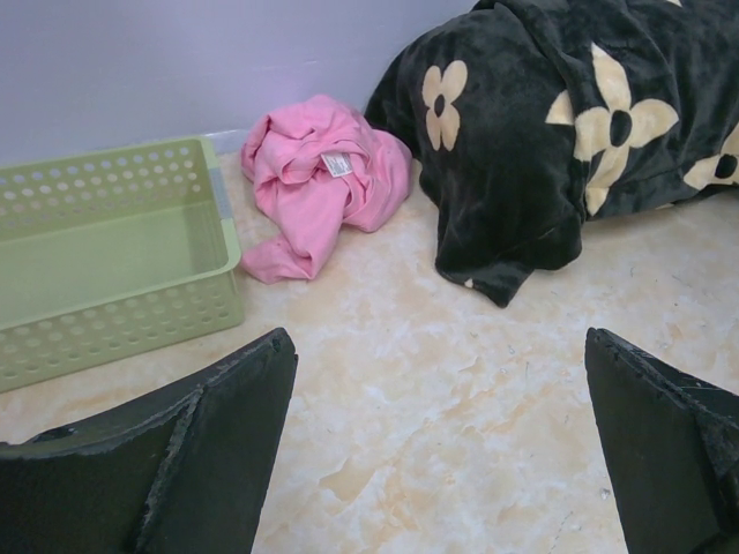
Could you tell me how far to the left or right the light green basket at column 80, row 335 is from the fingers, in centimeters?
left 28.2cm
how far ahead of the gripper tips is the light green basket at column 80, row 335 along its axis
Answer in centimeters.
roughly 13.3cm
